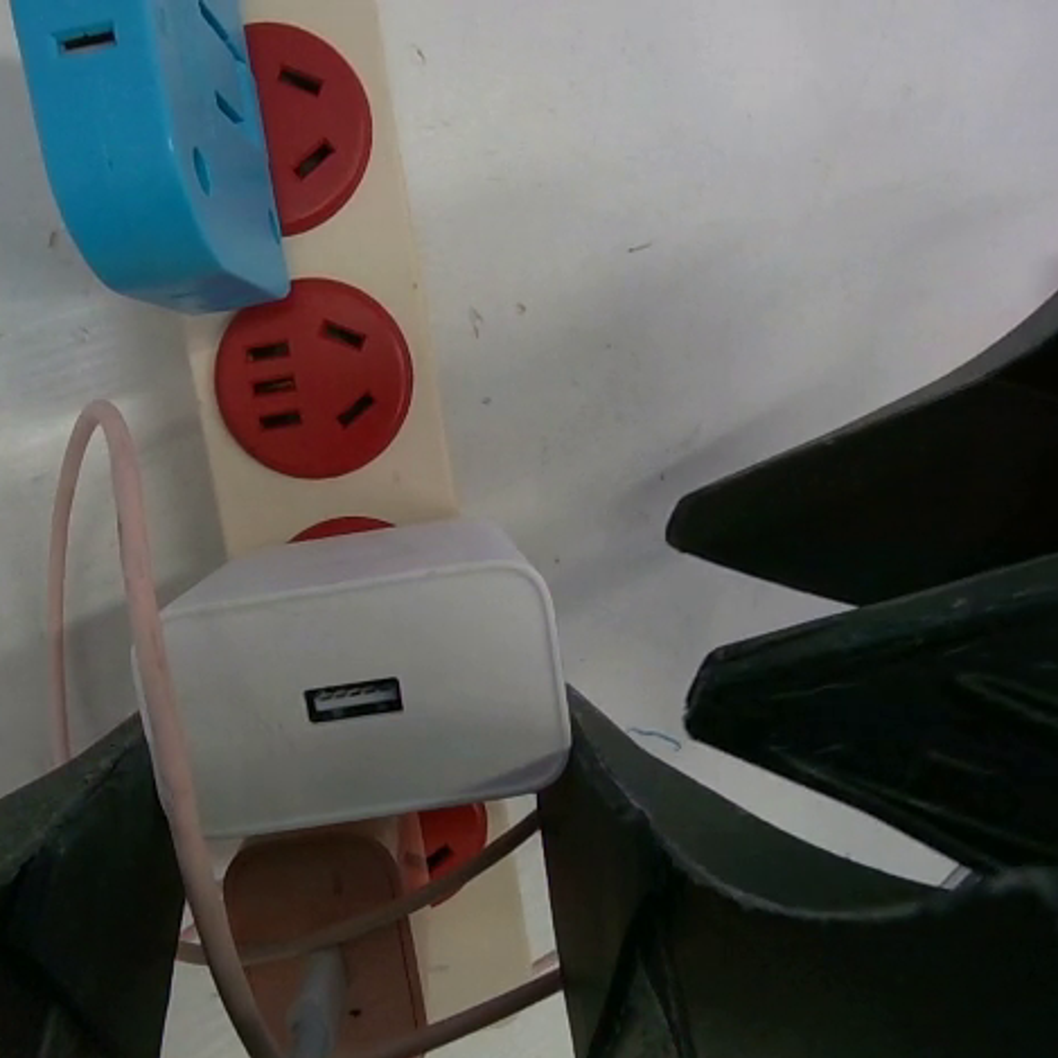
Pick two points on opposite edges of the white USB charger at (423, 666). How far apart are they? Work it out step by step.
Real size: about 4.8 cm
Opposite edges: (179, 705), (557, 645)
Apparent size = sqrt((557 - 179)^2 + (705 - 645)^2) = 383 px
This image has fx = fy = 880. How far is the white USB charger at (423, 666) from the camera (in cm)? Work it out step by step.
Depth = focal length * real size / apparent size = 880 * 4.8 / 383 = 11.0 cm
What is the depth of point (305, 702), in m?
0.110
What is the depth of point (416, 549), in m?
0.126
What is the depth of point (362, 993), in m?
0.139
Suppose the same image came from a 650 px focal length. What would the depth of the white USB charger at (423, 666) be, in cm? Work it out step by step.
Depth = focal length * real size / apparent size = 650 * 4.8 / 383 = 8.1 cm
